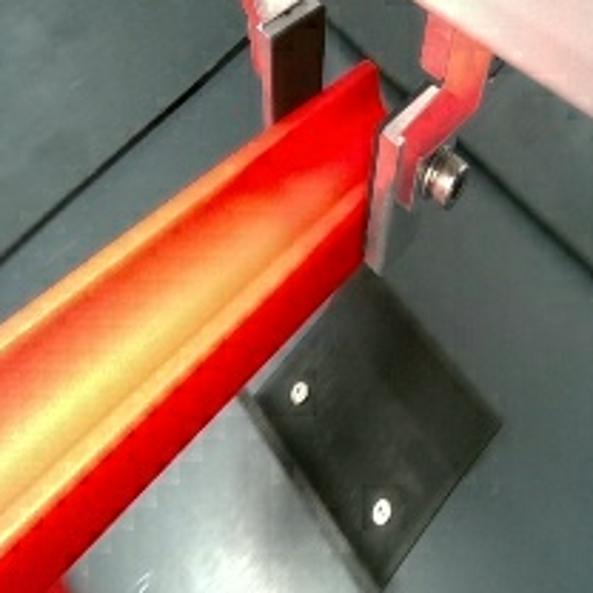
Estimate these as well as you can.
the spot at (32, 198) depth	36.6 centimeters
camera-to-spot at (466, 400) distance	26.0 centimeters
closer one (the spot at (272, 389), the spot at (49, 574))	the spot at (49, 574)
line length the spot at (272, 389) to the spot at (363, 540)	9.2 centimeters
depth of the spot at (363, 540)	26.8 centimeters
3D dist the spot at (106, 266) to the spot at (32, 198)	30.3 centimeters
